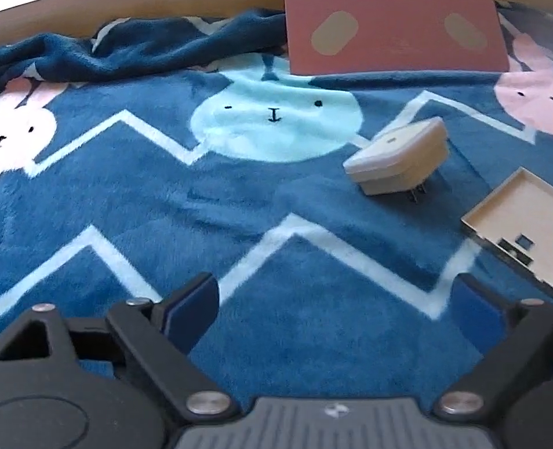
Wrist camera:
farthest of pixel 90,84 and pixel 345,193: Pixel 90,84
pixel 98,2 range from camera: 0.455 metres
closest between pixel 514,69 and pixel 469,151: Pixel 469,151
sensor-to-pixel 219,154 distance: 0.352 metres
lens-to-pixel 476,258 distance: 0.263 metres
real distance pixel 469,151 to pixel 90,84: 0.411 metres
